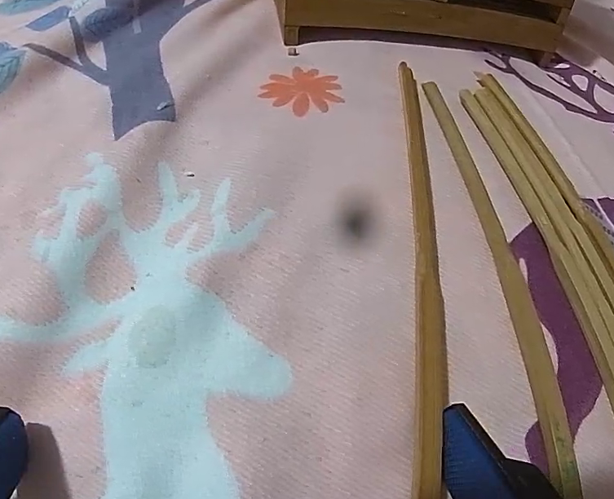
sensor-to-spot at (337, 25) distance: 20.3 cm
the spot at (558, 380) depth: 12.4 cm
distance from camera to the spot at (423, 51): 20.9 cm
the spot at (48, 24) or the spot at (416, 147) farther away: the spot at (48, 24)
